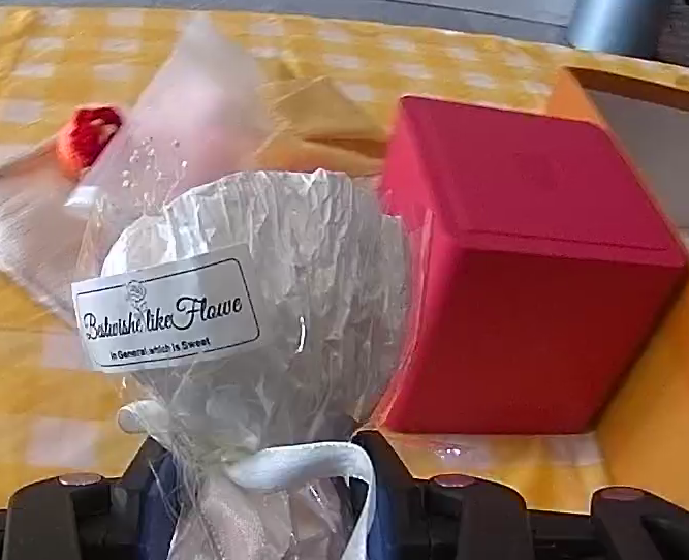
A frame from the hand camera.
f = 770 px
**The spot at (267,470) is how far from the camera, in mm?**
Approximately 123 mm.

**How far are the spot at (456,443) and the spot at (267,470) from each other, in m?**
Best guess: 0.253 m.

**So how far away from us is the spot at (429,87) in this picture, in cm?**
Around 62.9 cm.

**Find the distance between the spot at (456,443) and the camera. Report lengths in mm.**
About 363 mm.

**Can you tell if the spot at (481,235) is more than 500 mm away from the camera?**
no

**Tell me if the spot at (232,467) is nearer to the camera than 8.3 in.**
yes

